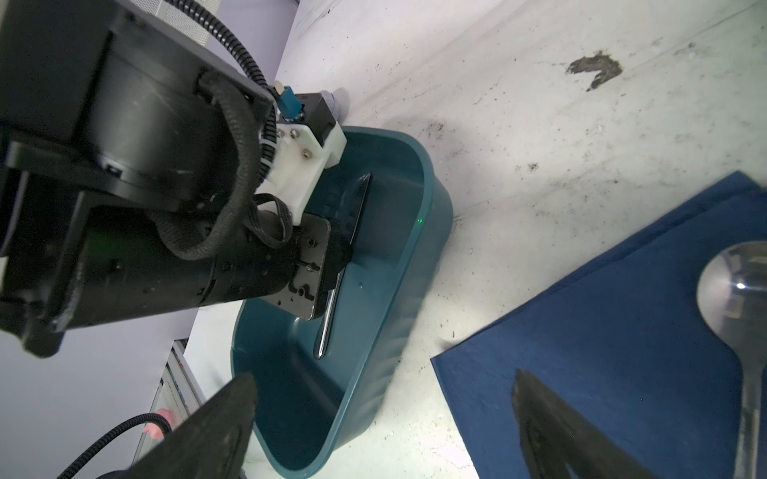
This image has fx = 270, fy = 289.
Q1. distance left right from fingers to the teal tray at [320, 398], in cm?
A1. It's 5.4 cm to the left.

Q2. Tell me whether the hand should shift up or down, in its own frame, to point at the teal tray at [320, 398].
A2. Go down.

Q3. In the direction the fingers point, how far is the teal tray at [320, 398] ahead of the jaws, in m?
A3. The teal tray at [320, 398] is 0.101 m ahead.

